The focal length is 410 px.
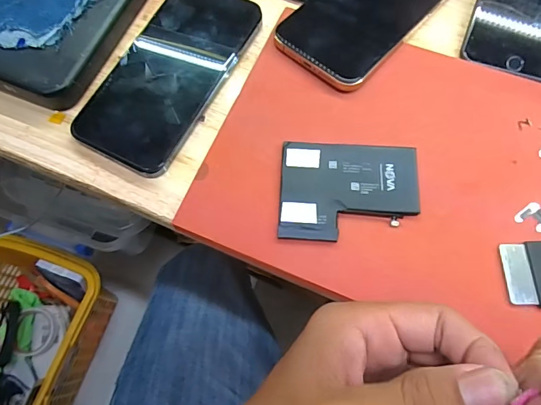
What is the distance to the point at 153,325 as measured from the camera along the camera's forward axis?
48.1 centimetres

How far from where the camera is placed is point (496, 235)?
0.26m

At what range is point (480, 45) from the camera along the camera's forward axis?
0.983 ft

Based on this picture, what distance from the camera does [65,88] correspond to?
283 millimetres

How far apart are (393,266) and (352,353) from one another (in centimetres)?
10.0

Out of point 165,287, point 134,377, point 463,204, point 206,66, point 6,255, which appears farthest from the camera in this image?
point 6,255

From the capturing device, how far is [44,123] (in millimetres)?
293

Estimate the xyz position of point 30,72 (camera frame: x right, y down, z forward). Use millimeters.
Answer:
(-166, -90, 280)

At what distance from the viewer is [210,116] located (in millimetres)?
297

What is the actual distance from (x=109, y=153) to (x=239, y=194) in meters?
0.10

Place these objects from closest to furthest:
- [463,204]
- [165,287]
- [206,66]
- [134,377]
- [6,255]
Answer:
1. [463,204]
2. [206,66]
3. [134,377]
4. [165,287]
5. [6,255]

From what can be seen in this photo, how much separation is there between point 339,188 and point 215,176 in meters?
0.08

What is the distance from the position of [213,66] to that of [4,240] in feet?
2.35

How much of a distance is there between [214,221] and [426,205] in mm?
136

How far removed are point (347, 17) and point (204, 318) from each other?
363mm

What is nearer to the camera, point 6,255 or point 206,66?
point 206,66

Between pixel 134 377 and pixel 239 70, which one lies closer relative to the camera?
pixel 239 70

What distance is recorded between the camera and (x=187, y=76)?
11.43 inches

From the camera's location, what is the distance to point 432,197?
266 millimetres

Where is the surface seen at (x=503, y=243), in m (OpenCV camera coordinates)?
(0.144, 0.025, 0.256)

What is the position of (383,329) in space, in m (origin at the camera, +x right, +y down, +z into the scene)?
(0.047, 0.053, 0.174)

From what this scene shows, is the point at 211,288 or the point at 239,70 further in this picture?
the point at 211,288

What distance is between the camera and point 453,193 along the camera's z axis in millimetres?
267
